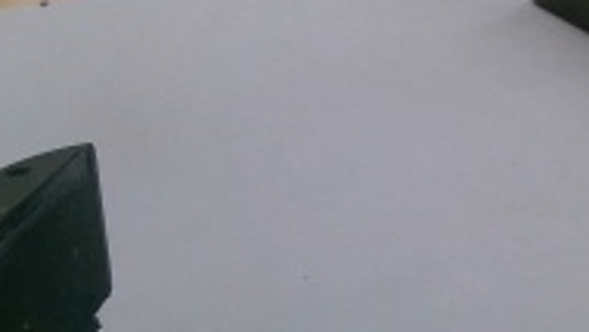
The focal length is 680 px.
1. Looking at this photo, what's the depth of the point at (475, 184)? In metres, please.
0.249 m.
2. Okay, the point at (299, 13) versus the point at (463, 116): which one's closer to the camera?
The point at (463, 116).
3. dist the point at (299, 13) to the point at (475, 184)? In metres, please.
0.154 m.
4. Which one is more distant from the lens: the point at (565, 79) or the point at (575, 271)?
The point at (565, 79).
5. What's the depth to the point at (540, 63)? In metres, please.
0.320 m.
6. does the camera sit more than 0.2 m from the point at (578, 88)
Yep.
